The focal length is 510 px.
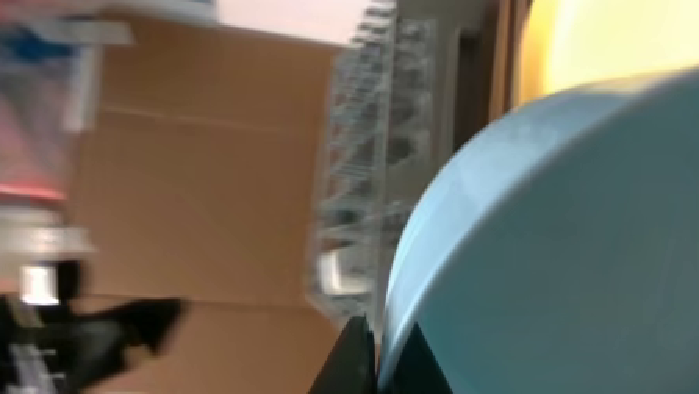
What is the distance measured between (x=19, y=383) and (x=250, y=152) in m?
0.713

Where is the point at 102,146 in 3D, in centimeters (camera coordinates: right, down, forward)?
(-51.9, -10.8, 108.8)

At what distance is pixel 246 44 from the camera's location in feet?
3.741

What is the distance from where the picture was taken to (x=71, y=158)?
43.01 inches

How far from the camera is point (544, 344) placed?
13.0 cm

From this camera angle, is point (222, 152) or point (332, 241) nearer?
point (332, 241)

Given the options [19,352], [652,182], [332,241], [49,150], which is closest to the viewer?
[652,182]

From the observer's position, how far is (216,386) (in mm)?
1099

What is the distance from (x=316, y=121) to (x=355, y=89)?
0.239 meters

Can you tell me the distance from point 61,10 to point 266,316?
806 mm

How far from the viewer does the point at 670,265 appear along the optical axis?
123 mm

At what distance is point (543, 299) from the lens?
0.126 metres

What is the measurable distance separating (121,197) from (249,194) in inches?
10.35

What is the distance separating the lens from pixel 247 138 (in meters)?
1.131

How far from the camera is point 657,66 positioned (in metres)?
0.263

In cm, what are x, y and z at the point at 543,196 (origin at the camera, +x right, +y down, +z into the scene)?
(4.4, 0.0, 11.4)

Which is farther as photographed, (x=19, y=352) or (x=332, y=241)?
(x=332, y=241)

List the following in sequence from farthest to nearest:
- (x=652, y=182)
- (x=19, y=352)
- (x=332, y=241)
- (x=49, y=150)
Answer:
1. (x=49, y=150)
2. (x=332, y=241)
3. (x=19, y=352)
4. (x=652, y=182)

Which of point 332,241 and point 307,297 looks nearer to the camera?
point 332,241

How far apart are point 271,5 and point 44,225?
664 millimetres

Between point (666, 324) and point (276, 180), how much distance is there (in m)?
1.040

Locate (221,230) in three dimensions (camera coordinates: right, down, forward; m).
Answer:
(-0.275, 0.072, 1.114)

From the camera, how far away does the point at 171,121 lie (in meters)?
1.109
